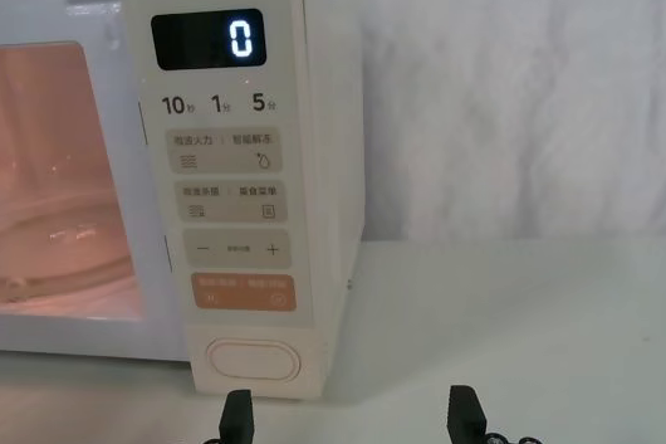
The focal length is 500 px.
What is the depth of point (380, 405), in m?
0.308
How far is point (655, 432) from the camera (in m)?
0.278
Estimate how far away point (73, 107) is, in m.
0.546
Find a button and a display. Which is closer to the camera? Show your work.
Button: pixel (250, 360), depth ≈ 29.0 cm
Display: pixel (215, 39), depth ≈ 21.9 cm
Compare the depths: 21.9 < 29.0
Answer: display
